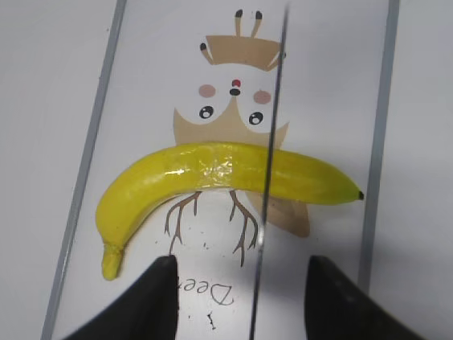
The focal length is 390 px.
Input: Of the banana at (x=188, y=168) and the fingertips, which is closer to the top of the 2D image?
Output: The banana at (x=188, y=168)
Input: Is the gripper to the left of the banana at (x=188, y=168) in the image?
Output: Nope
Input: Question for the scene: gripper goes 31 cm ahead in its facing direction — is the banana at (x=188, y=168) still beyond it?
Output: Nope
